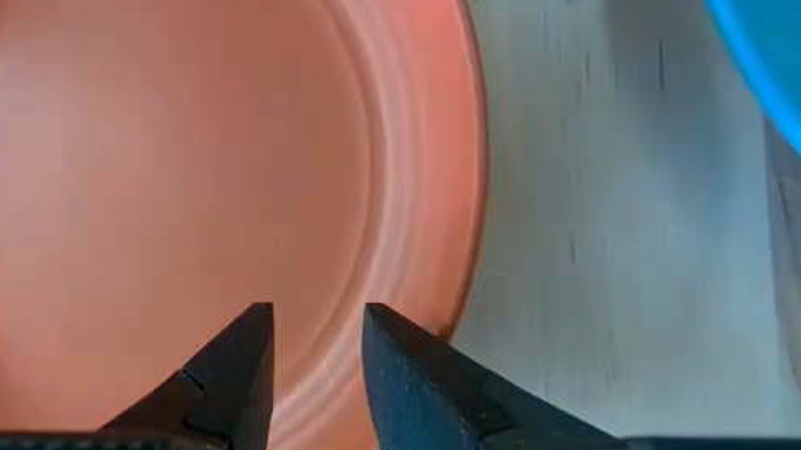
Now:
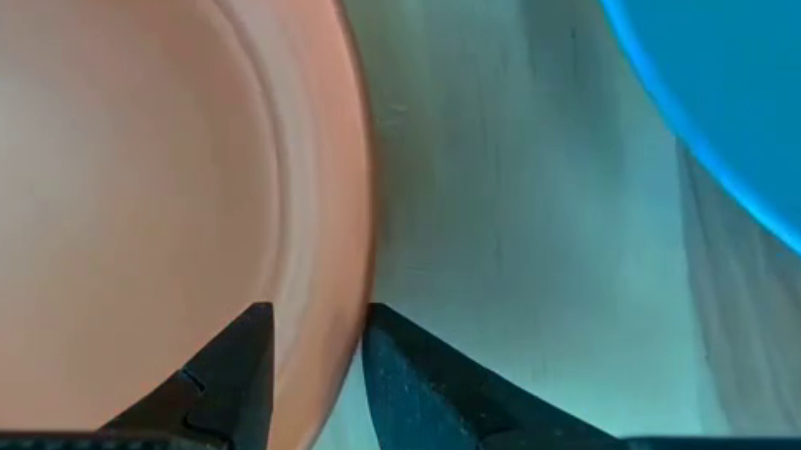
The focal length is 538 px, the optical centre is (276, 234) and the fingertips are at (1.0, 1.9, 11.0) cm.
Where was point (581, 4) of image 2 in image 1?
[669, 12]
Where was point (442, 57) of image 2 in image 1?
[526, 60]
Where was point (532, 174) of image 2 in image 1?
[615, 179]
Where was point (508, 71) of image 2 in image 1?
[591, 77]
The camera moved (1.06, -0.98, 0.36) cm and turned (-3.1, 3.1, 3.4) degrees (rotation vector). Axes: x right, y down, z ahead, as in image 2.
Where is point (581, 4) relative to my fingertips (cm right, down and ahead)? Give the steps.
Same point in image 1: (669, 12)
Lens distortion: small
Without the rotation = (669, 12) rotated by (3.1, -3.1, -3.4) degrees = (621, -36)
Shift in x = 621 − 581 = 40 px
Pixels from centre = 621 − 276 = 345 px
Depth = (focal length × move right − pixels from centre × move ahead) / shift = (538 × 1.06 − 345 × 0.36) / 40 = (570.28 − 124.2) / 40 = 446.08 / 40 = 11.2 cm
Right of the camera = (x − centre x) × depth / focal length = (581 − 276) × 11.2 / 538 = 6.3 cm
Down from the camera = (y − centre y) × depth / focal length = (4 − 234) × 11.2 / 538 = -4.8 cm
Offset = (right, down, depth) − fingertips = (6.3, -4.8, 11.2) − (1.0, 1.9, 11.0) = (5.3, -6.7, 0.2) cm
Between the fingers? no
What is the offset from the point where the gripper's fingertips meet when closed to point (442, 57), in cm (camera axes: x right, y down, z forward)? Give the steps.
Same point in image 1: (526, 60)
Lens distortion: small
Without the rotation = (526, 60) rotated by (3.1, -3.1, -3.4) degrees = (484, 18)
Shift in x = 484 − 442 = 42 px
Pixels from centre = 484 − 276 = 208 px
Depth = (focal length × move right − pixels from centre × move ahead) / shift = (538 × 1.06 − 208 × 0.36) / 42 = (570.28 − 74.88) / 42 = 495.4 / 42 = 11.8 cm
Right of the camera = (x − centre x) × depth / focal length = (442 − 276) × 11.8 / 538 = 3.6 cm
Down from the camera = (y − centre y) × depth / focal length = (57 − 234) × 11.8 / 538 = -3.9 cm
Offset = (right, down, depth) − fingertips = (3.6, -3.9, 11.8) − (1.0, 1.9, 11.0) = (2.6, -5.8, 0.8) cm
Between the fingers? no
